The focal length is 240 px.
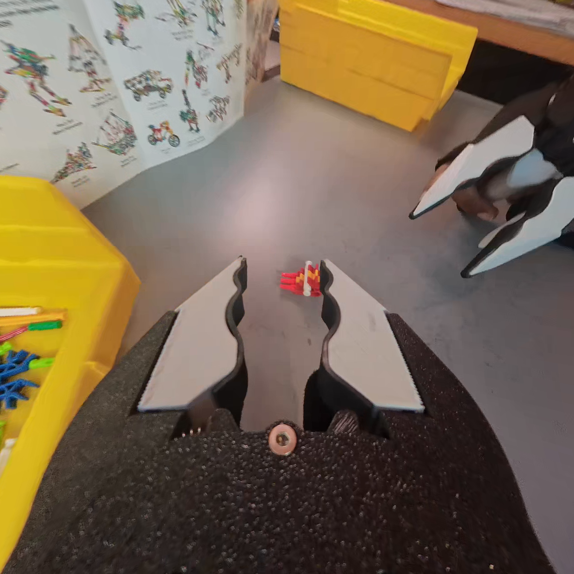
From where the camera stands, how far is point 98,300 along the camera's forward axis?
13.5cm

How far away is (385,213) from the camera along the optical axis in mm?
286

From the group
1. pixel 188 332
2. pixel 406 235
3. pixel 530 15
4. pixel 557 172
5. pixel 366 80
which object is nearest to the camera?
pixel 188 332

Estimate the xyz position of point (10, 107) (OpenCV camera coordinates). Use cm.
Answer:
(-18.9, -12.3, 16.5)

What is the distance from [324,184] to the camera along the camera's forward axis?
304 mm

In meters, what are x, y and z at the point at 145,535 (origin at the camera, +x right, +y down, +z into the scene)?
(-0.023, 0.041, 0.040)

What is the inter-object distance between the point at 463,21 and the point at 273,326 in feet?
2.31

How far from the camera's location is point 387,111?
0.40 m

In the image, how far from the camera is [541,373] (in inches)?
7.75

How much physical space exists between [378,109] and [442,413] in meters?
0.49

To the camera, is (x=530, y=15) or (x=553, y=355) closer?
(x=553, y=355)

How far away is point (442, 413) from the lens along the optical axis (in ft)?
0.20

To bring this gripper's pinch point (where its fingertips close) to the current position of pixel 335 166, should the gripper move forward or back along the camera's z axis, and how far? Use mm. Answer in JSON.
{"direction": "forward", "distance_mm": 175}

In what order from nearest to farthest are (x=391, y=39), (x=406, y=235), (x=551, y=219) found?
(x=551, y=219), (x=406, y=235), (x=391, y=39)

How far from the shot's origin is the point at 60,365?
0.12m

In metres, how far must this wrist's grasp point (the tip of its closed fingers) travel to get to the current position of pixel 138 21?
0.25

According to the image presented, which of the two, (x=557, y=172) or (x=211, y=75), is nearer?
(x=557, y=172)

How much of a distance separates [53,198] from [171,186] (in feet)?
0.56

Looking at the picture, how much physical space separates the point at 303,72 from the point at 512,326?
498 mm

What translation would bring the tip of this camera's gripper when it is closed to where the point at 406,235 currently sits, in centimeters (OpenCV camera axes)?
(13.4, -4.4, 11.7)

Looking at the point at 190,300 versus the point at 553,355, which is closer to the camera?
the point at 190,300

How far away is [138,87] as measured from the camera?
0.749 ft

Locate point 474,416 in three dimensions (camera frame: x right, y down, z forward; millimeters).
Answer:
(47, 33, 61)

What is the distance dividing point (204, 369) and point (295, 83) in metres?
0.55

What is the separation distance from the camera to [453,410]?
62 millimetres

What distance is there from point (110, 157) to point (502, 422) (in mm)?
404

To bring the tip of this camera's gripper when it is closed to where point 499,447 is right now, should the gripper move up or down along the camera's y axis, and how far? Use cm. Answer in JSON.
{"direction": "down", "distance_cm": 5.1}
